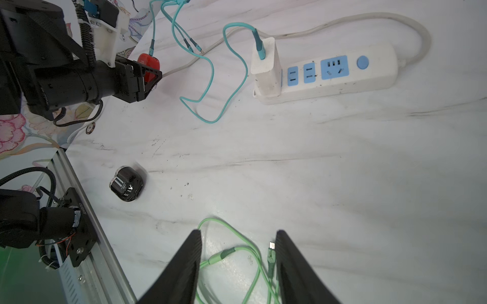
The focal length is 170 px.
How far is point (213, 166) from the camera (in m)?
0.31
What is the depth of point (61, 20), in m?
0.21
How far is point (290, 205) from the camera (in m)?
0.24
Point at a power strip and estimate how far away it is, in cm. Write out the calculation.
Location: (361, 70)
Endpoints: (251, 72), (396, 57)
Apparent span = sqrt((396 - 251)^2 + (72 - 57)^2) = 146 px
Physical span ≈ 18.9 cm
Distance from the camera = focal length * physical span / apparent span = 170 * 18.9 / 146 = 22.0 cm
